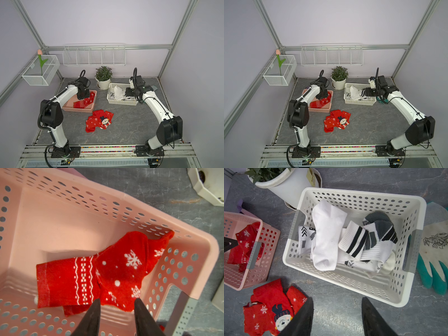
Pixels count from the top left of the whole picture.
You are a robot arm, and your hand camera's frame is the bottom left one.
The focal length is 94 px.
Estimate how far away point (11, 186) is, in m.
0.14
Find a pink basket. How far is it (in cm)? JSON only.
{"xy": [207, 261], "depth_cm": 10.0}
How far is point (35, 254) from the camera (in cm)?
17.7
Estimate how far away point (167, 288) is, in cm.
14.1
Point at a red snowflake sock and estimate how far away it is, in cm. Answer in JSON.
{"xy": [111, 272], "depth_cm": 12.8}
